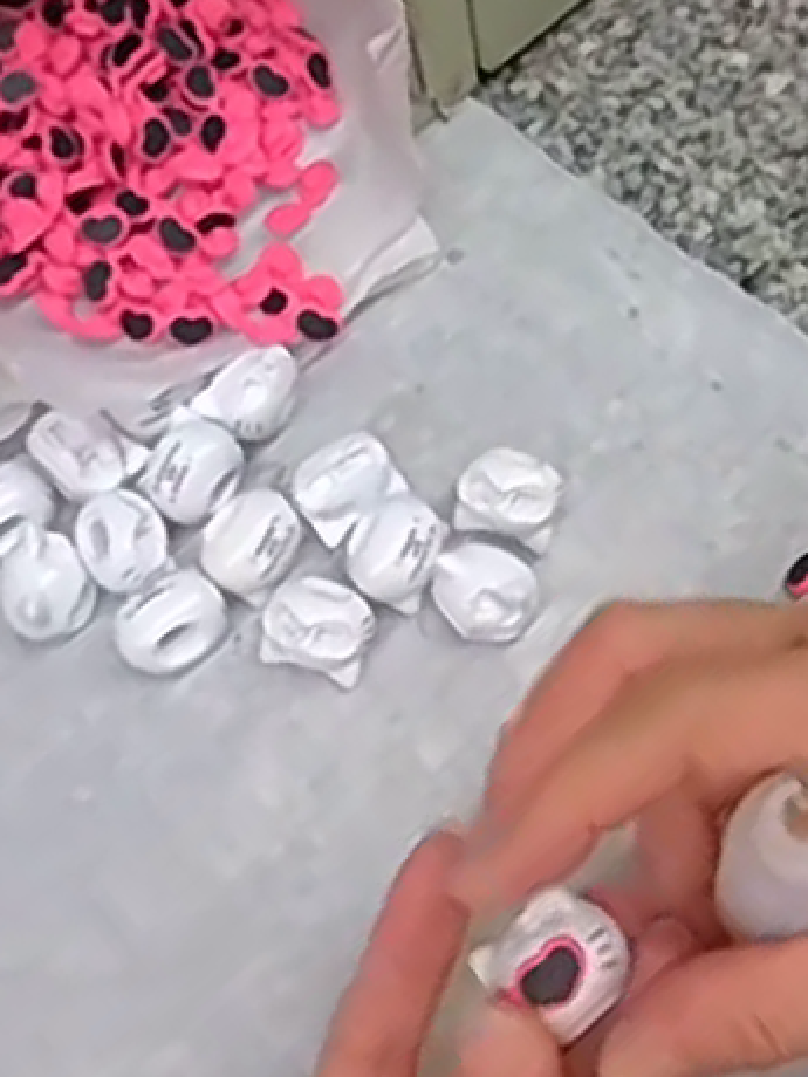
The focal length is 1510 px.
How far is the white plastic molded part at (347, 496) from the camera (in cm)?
37.3
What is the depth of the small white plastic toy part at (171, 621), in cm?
36.0
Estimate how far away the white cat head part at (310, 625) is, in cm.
35.7
